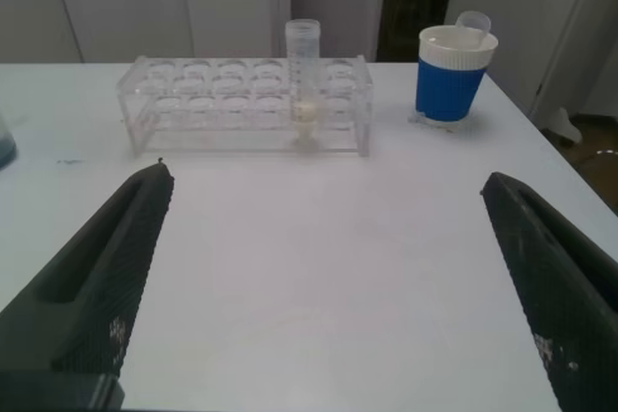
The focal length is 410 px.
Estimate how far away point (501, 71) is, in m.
1.528
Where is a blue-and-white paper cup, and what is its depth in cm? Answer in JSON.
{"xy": [457, 48], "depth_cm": 43.4}
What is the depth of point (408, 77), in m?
0.560
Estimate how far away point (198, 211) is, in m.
0.349
